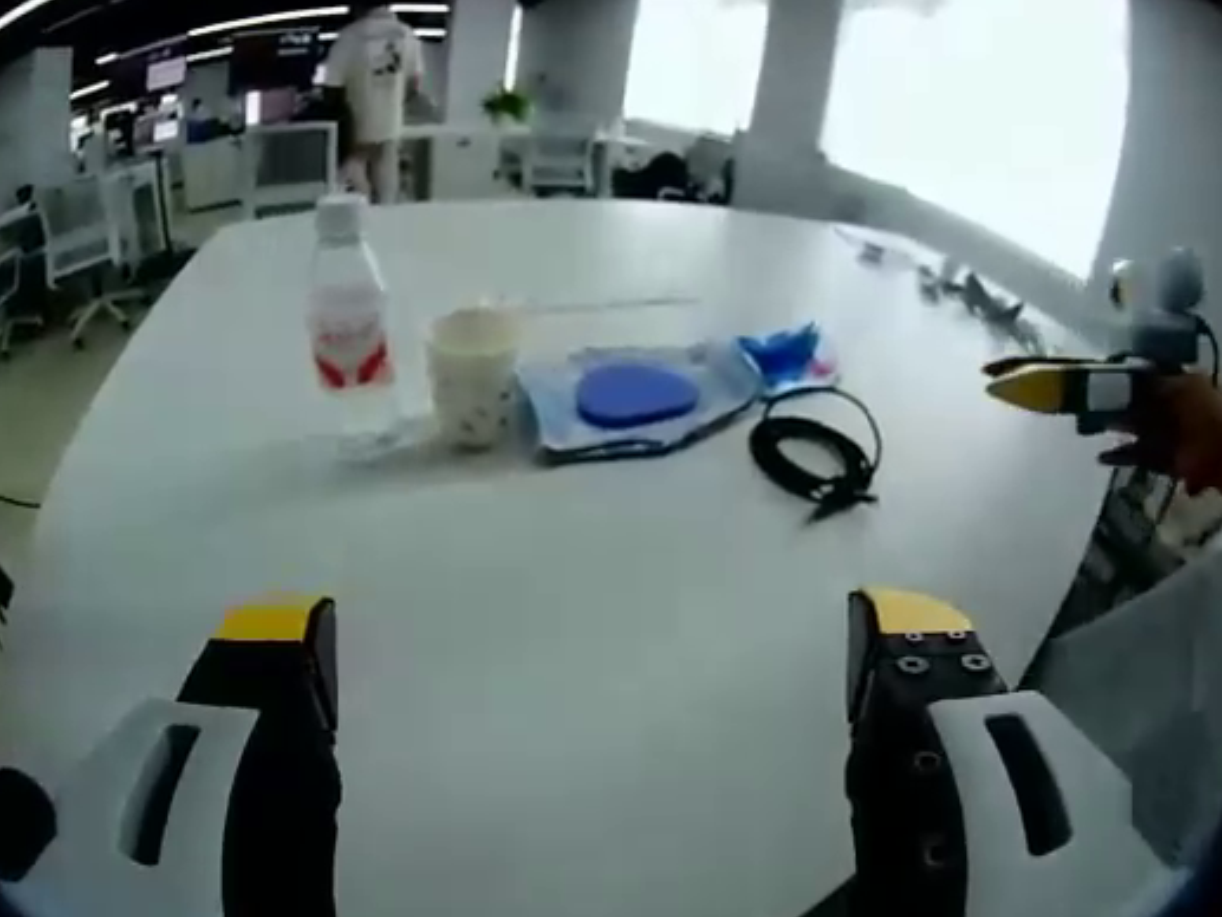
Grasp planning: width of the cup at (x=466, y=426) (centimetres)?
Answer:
Around 5.5 centimetres
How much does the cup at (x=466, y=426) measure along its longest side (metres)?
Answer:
Around 0.101 metres
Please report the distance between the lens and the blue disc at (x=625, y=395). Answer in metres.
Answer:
Around 0.410 metres
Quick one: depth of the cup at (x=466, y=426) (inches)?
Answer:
Around 13.4 inches
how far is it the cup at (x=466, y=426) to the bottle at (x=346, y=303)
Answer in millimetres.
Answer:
Around 121 millimetres
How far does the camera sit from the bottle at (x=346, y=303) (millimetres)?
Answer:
Around 267 millimetres
